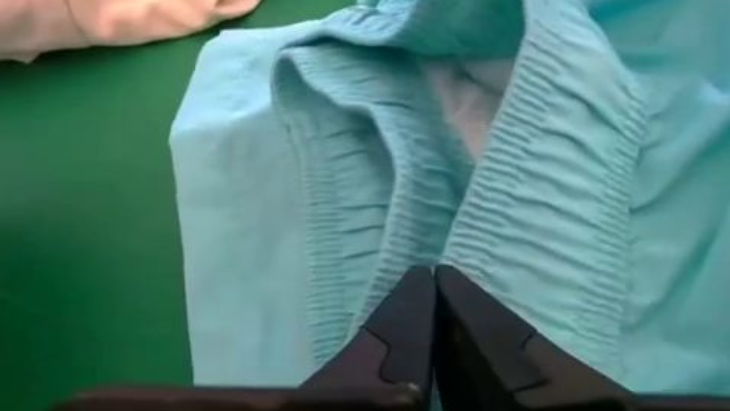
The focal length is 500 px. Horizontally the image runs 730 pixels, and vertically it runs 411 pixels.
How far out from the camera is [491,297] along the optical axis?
8.7 centimetres

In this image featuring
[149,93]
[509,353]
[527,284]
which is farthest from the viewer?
[149,93]

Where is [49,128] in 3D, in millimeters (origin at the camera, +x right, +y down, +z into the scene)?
(-182, -44, 287)

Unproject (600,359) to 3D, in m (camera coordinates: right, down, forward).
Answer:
(0.061, 0.040, 0.127)

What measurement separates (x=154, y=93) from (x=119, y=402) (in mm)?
277

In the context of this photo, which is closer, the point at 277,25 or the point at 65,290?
the point at 65,290

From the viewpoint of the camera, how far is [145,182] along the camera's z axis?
253 mm

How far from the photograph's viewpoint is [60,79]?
30.5 cm

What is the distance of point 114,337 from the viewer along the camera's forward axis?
217 mm

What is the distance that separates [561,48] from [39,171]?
272mm

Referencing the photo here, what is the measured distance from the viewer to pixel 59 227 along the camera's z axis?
0.253 m

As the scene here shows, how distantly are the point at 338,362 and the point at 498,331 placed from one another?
0.082 ft

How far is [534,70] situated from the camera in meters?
0.131

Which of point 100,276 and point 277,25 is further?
point 277,25

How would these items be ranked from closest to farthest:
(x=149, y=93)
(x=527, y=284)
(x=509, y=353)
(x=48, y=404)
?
(x=509, y=353) → (x=527, y=284) → (x=48, y=404) → (x=149, y=93)

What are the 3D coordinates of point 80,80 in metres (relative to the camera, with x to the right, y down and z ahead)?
(-0.172, -0.075, 0.300)

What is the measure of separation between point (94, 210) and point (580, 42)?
0.233 meters

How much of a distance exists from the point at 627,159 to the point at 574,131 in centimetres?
2.2

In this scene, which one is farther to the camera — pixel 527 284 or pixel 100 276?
pixel 100 276

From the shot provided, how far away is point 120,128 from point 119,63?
0.169ft

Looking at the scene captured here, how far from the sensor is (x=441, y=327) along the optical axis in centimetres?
8.7

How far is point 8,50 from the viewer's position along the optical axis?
30.2 centimetres

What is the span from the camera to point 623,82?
0.142 metres
